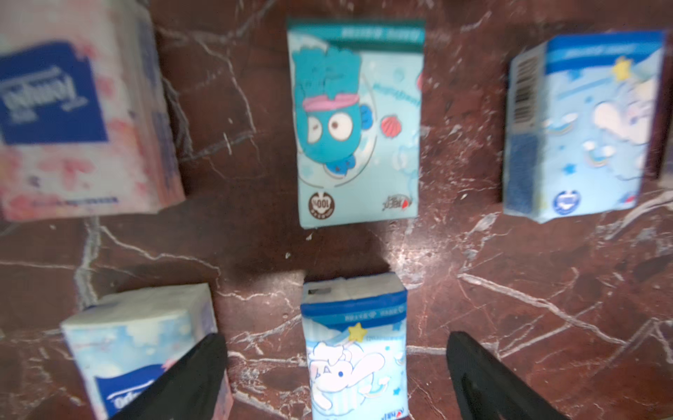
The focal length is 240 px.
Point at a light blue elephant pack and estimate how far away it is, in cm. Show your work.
Location: (353, 311)
Edges: (306, 347), (405, 346)
Size in pixels = √((405 - 306)² + (347 - 346)²) = 99 px
True size ≈ 4.9 cm
Depth = focal length · true size / size in pixels = 240 · 4.9 / 99 = 11.9 cm
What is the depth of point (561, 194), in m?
0.105
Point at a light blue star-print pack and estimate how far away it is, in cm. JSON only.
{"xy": [583, 92], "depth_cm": 9.8}
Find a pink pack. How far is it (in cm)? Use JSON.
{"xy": [87, 152], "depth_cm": 8.3}
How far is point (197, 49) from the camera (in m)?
0.104
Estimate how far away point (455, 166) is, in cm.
12.8
